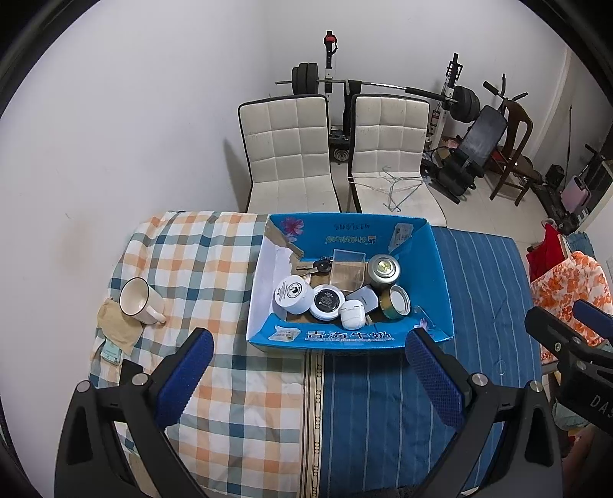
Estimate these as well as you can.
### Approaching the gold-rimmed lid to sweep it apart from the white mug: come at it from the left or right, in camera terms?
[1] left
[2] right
1

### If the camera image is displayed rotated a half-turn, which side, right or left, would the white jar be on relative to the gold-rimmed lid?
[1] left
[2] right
2

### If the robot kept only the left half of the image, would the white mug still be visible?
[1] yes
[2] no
1

